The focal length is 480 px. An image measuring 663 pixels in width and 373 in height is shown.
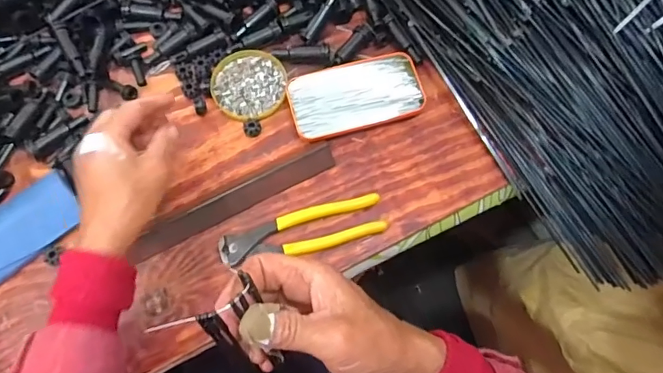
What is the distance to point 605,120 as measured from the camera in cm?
51.8

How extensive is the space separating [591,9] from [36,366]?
602mm

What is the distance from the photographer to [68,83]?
0.54 m

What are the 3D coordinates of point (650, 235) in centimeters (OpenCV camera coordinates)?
(32.3, 5.0, 48.8)

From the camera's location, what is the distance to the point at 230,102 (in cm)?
53.8

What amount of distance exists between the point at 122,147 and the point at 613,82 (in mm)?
494

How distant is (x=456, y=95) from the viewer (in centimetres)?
53.5

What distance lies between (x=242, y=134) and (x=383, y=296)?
0.75m

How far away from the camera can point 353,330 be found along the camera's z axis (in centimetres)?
29.5

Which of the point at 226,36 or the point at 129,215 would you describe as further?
the point at 226,36

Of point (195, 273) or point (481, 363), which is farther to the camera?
point (195, 273)

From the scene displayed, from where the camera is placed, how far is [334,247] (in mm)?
482

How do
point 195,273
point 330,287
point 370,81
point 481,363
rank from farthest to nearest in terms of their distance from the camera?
1. point 370,81
2. point 195,273
3. point 481,363
4. point 330,287

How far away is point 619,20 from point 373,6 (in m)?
0.26

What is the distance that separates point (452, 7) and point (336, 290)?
38.2cm

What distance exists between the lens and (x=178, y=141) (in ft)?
1.73

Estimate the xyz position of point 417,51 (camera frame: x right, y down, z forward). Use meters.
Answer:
(0.098, -0.153, 0.550)

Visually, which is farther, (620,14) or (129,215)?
(620,14)

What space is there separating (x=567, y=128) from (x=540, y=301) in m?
0.25

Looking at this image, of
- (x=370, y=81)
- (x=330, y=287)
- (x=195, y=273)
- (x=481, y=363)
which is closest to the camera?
(x=330, y=287)

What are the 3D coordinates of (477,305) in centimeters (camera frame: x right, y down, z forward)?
(32.2, 26.3, 106.7)

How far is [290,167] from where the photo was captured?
0.52m

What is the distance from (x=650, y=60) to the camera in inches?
19.85
